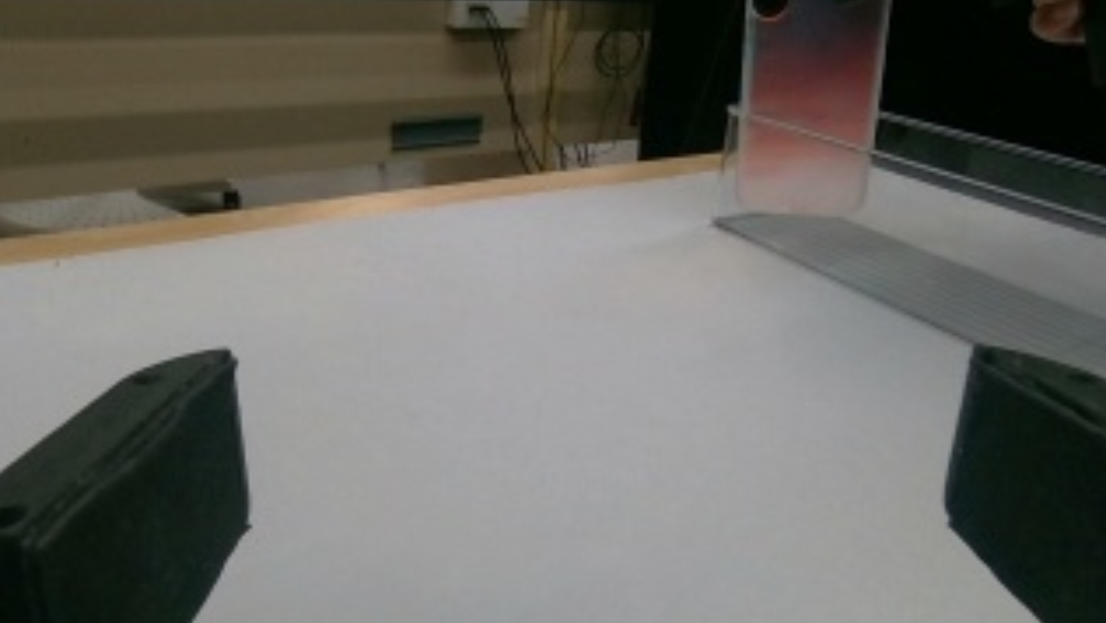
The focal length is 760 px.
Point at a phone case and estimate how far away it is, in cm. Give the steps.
Position in the image: (813, 36)
Endpoints: (742, 70), (878, 79)
Apparent size = sqrt((878 - 742)**2 + (79 - 70)**2) = 136 px
True size ~ 7.2 cm
Depth = focal length * true size / apparent size = 760 * 7.2 / 136 = 40.2 cm
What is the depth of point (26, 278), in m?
0.355
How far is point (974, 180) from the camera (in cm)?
39.6
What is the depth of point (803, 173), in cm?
42.7
